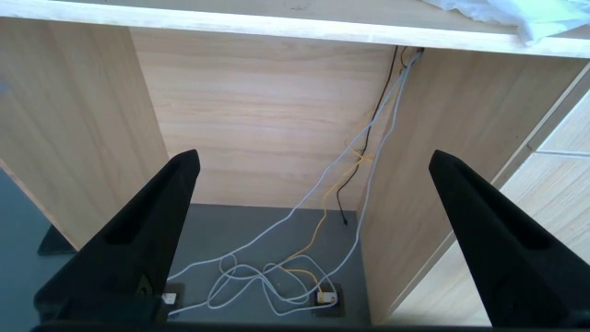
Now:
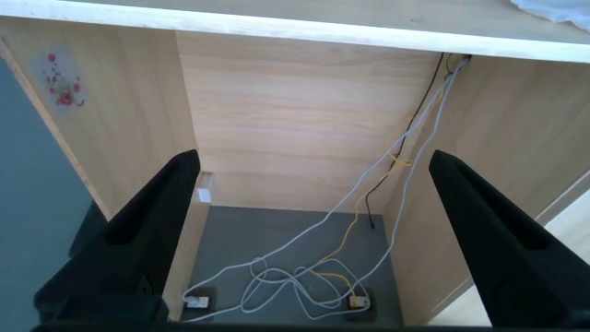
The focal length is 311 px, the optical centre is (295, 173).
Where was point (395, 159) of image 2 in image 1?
[359, 155]
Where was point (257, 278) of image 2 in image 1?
[226, 275]
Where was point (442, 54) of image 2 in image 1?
[396, 48]
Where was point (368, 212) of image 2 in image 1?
[340, 208]
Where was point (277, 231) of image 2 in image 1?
[249, 228]
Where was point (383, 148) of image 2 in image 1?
[349, 144]
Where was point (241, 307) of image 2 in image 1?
[207, 303]
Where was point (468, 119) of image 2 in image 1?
[420, 112]
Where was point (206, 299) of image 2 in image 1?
[173, 295]
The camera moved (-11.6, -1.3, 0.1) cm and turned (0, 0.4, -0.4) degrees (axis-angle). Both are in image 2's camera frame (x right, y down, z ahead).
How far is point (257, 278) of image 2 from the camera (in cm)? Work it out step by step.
In image 1: (226, 275)
Lens distortion: small
Corrected for the turn = (226, 275) rotated by (0, -0.4, 0.4) degrees = (223, 275)
Disparity in x = 223 − 257 = -34 px
Pixels from centre = 223 − 295 = -72 px
Depth = (focal length × move right − pixels from centre × move ahead) / disparity = (311 × (-11.6) − (-72) × 0.1) / (-34) = (-3607.6 − (-7.2)) / (-34) = -3600.4 / (-34) = 105.9 cm
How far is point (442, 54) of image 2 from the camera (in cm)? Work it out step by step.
In image 1: (396, 48)
Lens distortion: small
Corrected for the turn = (396, 48) rotated by (0, -0.4, 0.4) degrees = (394, 49)
Disparity in x = 394 − 442 = -48 px
Pixels from centre = 394 − 295 = 99 px
Depth = (focal length × move right − pixels from centre × move ahead) / disparity = (311 × (-11.6) − 99 × 0.1) / (-48) = (-3607.6 − 9.9) / (-48) = -3617.5 / (-48) = 75.4 cm
